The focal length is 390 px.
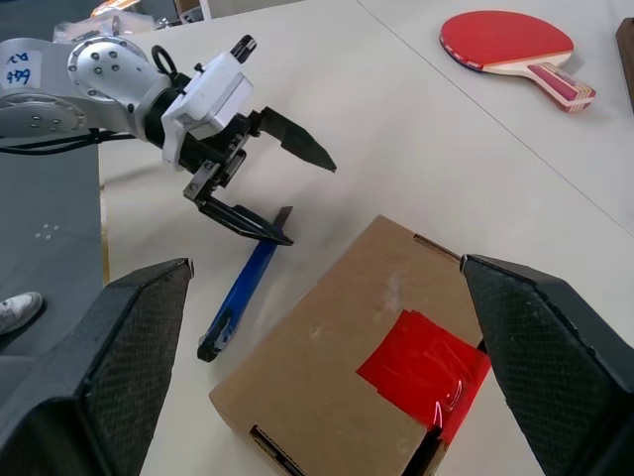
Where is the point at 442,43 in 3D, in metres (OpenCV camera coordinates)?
(0.164, -0.247, 0.493)

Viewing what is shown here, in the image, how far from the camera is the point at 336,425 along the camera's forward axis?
0.169 metres

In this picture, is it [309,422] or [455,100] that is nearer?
[309,422]

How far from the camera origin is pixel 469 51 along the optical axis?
18.51 inches

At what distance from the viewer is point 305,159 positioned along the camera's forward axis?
0.311m

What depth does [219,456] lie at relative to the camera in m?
0.216

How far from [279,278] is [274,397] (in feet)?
0.390

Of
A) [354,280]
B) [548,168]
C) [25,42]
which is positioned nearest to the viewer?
[354,280]

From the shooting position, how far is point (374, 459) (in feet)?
0.526

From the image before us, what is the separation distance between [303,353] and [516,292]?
0.129m

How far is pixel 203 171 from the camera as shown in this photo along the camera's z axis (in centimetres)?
26.3

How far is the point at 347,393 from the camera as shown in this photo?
17.7cm

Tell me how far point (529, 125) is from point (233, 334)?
1.156ft

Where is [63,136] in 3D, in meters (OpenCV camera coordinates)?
(-0.206, -0.084, 0.320)

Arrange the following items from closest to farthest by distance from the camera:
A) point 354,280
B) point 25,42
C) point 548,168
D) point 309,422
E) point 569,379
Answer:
point 569,379 < point 309,422 < point 354,280 < point 25,42 < point 548,168

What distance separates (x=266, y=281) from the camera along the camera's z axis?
28.7 centimetres

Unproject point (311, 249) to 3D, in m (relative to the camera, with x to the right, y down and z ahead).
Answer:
(-0.001, 0.009, 0.304)

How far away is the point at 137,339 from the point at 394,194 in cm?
29.1

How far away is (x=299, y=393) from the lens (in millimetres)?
178

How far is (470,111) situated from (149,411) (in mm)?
425

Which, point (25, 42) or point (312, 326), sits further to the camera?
point (25, 42)

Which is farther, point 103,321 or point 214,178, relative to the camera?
point 214,178

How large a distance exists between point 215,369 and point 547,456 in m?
0.210
